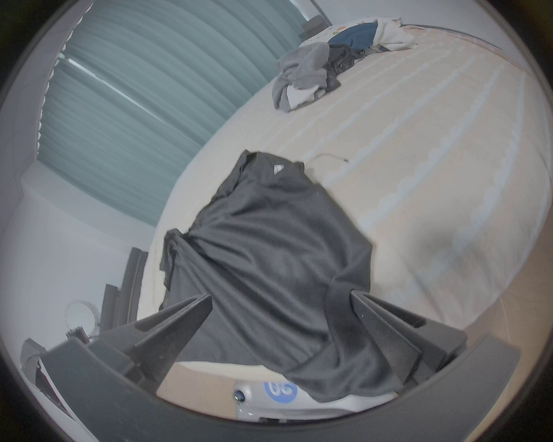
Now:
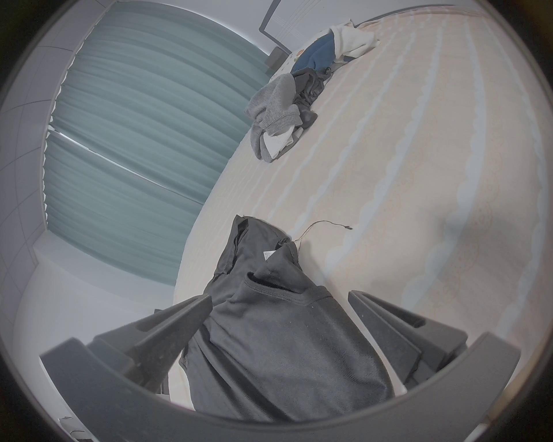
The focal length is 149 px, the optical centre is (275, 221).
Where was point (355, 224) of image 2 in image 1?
[352, 159]
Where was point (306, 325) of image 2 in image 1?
[301, 221]
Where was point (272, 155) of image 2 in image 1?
[291, 106]
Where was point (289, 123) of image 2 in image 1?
[316, 82]
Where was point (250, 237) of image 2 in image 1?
[256, 166]
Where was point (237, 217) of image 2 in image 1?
[245, 151]
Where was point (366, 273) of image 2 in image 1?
[353, 188]
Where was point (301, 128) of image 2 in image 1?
[324, 90]
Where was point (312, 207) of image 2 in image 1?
[320, 146]
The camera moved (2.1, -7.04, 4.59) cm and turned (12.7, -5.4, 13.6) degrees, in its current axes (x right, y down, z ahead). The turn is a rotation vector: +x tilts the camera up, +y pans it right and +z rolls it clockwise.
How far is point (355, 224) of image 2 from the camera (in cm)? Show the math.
In image 1: (352, 159)
Lens distortion: too large to triangulate
Estimated depth ≈ 13.9 cm
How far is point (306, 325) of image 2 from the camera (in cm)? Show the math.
In image 1: (301, 221)
Lens distortion: too large to triangulate
Estimated depth ≈ 12.4 cm
